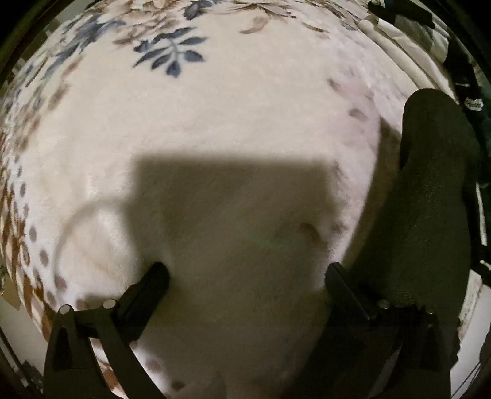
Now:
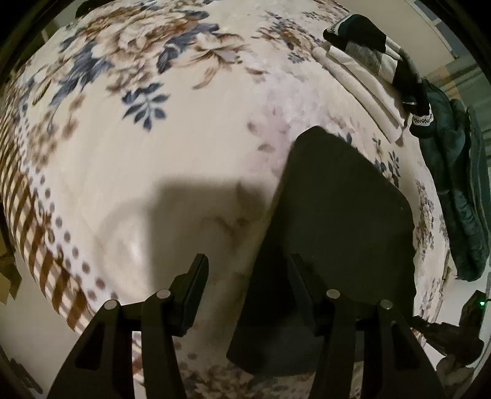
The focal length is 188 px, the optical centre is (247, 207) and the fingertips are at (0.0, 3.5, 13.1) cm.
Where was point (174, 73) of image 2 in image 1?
[211, 18]
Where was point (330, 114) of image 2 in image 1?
[399, 89]
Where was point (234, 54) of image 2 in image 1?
[283, 9]
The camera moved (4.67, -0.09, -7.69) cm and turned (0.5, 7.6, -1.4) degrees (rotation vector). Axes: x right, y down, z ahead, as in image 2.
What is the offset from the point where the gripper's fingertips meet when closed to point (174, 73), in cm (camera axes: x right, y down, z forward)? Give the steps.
In image 1: (211, 18)
Lens distortion: too large to triangulate
Depth ≈ 16.8 cm
Right of the camera ≈ -8.5 cm
Down from the camera ≈ -15.8 cm
Offset = (right, down, depth) - fingertips = (-8.5, -15.8, 16.8) - (0.0, 3.5, 13.1) = (-8.5, -19.3, 3.7) cm
Between the fingers? no
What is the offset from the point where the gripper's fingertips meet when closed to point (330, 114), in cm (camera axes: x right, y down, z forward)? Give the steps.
In image 1: (399, 89)
Lens distortion: too large to triangulate
Depth ≈ 24.0 cm
Right of the camera ≈ 12.6 cm
Down from the camera ≈ -14.1 cm
Offset = (right, down, depth) - fingertips = (12.6, -14.1, 24.0) - (0.0, 3.5, 13.1) = (12.6, -17.6, 10.9) cm
Between the fingers? no
